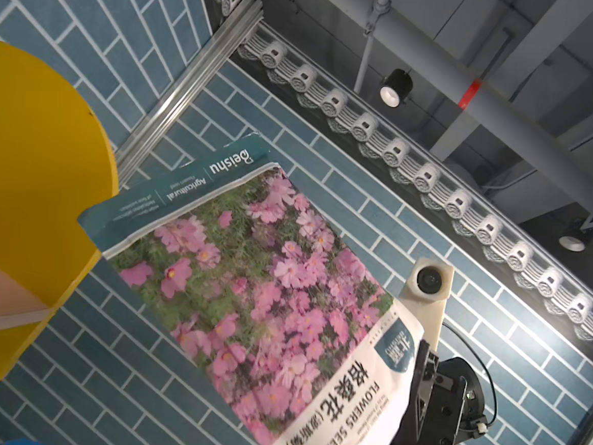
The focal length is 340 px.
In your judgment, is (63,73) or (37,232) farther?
(63,73)

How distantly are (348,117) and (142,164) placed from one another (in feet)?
1.381

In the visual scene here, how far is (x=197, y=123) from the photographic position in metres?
0.725

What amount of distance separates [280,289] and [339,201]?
55.0 cm

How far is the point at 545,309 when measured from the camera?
65.8 cm

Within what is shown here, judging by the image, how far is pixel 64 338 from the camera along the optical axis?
2.075 ft

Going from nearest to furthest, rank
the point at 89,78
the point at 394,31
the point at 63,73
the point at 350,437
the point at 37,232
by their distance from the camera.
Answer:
the point at 350,437 < the point at 37,232 < the point at 63,73 < the point at 89,78 < the point at 394,31

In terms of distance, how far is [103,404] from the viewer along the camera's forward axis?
610 millimetres

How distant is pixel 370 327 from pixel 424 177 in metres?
0.594

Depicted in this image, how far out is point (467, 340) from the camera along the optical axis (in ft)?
2.107

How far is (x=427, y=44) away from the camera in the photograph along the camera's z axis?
2070mm

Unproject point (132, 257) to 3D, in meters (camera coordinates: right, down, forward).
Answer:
(-0.072, 0.016, 0.152)

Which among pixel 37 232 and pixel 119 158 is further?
pixel 119 158

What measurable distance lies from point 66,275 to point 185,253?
173 millimetres

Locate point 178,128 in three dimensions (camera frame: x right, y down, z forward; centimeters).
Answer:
(-23.5, -16.9, 72.2)

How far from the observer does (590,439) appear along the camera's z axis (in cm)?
58.2

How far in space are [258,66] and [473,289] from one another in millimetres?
610

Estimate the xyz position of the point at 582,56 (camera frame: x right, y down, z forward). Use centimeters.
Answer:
(182.0, -96.8, 227.2)

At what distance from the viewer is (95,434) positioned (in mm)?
600

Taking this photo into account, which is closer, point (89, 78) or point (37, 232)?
point (37, 232)

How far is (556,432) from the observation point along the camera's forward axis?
24.00 inches

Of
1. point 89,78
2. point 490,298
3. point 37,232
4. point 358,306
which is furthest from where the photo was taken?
point 490,298

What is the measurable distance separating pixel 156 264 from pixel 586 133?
2661 millimetres
